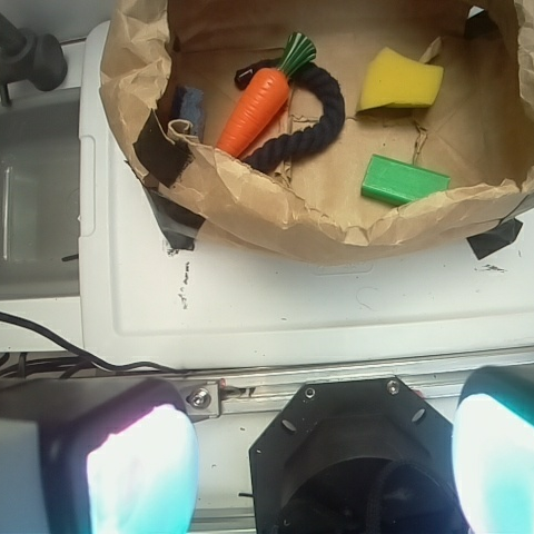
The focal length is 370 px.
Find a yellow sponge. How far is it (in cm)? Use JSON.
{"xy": [398, 82], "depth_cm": 25.8}
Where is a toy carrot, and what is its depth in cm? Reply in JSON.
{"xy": [265, 97], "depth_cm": 26.9}
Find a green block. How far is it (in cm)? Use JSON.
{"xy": [393, 183], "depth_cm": 27.5}
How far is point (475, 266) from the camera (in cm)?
28.5
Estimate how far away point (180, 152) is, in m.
0.165
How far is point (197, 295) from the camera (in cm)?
28.5
